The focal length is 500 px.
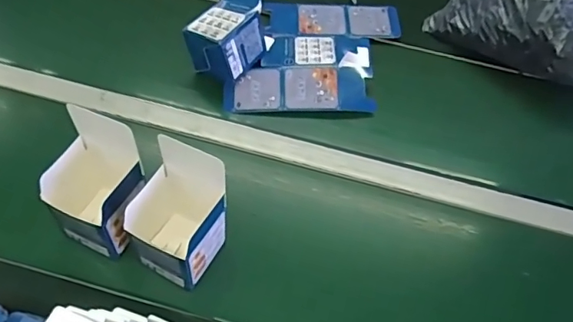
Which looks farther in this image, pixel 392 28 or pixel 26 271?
pixel 392 28

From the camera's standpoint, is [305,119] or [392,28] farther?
[392,28]

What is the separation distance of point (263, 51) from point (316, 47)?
0.089 meters

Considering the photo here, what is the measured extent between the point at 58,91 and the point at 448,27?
25.14 inches

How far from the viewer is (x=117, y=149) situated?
60.2 centimetres

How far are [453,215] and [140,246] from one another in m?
0.420

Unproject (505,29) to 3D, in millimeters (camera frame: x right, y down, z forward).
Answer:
(342, -205, 776)

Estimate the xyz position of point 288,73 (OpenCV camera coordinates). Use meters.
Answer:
(0.003, -0.137, 0.783)

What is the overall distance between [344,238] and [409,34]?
536mm

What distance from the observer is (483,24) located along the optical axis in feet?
2.615

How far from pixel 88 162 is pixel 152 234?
4.70 inches

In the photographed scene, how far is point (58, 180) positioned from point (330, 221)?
355 mm

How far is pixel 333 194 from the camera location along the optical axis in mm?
709

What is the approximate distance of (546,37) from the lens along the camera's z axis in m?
0.740

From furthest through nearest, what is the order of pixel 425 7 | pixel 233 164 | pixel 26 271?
pixel 425 7
pixel 233 164
pixel 26 271

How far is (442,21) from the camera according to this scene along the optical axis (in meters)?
0.845

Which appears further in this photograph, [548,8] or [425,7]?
[425,7]

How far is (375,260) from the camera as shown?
70.0cm

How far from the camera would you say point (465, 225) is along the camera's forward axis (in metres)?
0.693

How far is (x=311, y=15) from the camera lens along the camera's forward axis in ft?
2.821

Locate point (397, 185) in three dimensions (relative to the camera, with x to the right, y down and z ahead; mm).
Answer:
(158, 36, 712)

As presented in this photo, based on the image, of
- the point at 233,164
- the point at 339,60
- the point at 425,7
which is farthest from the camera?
the point at 425,7

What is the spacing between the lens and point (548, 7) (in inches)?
29.13
